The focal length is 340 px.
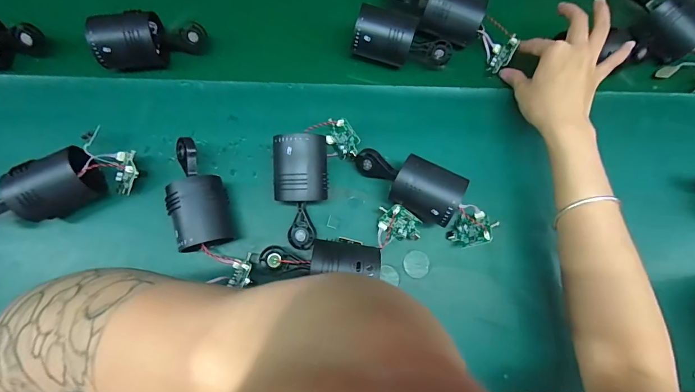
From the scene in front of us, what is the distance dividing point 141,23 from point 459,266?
0.44 meters

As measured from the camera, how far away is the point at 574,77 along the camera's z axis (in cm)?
35.8

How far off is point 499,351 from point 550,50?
0.32m

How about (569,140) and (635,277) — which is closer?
(635,277)

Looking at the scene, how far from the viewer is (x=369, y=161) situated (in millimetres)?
374

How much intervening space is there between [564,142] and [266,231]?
32.1 cm

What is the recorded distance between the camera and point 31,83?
1.266 ft

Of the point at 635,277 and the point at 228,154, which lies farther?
the point at 228,154

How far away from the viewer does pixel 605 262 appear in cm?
31.0

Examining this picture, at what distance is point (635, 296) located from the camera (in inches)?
11.56

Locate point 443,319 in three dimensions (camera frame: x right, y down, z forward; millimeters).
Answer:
(102, 132, 371)

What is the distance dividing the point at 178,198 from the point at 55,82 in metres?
0.23

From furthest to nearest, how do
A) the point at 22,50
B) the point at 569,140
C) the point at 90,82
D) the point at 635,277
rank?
the point at 22,50, the point at 90,82, the point at 569,140, the point at 635,277

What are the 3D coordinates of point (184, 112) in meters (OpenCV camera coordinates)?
(-0.188, -0.096, 0.392)

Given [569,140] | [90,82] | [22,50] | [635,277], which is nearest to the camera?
[635,277]

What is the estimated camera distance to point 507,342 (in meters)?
0.37

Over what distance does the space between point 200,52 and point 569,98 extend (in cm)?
41.1

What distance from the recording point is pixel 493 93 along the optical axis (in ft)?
1.35

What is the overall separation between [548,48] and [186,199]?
15.89 inches

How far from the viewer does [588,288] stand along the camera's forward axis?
317 millimetres

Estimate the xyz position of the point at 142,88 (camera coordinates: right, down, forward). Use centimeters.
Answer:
(-23.1, -12.2, 38.3)

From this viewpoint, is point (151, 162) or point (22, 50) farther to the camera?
point (22, 50)

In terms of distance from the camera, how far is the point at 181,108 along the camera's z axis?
15.44 inches
